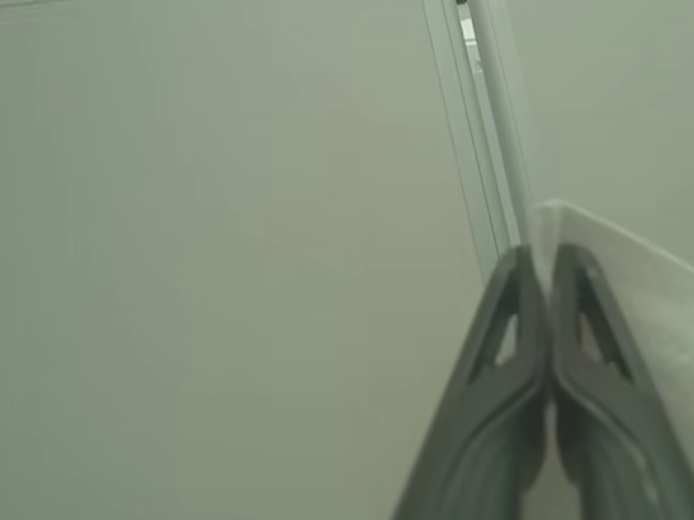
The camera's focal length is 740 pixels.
How far does the surface at [285, 361] sit from the surface at [511, 14] (centimetres)?
30 cm
Tell me how far into the scene the surface at [159, 225] sits, measured from the camera. Answer in centimetres.
55 cm
How far away from the viewer does the surface at [26, 262] sit (centimetres)?
56 cm
How much distance separates the camera from the surface at [285, 361] (centimetres)?
52 cm
If I'm looking through this camera, how far away is the surface at [306, 216] (centimetres)?
54 cm
How far away does the surface at [511, 14] sit from the point where this was shot (centimetres)?
55 cm
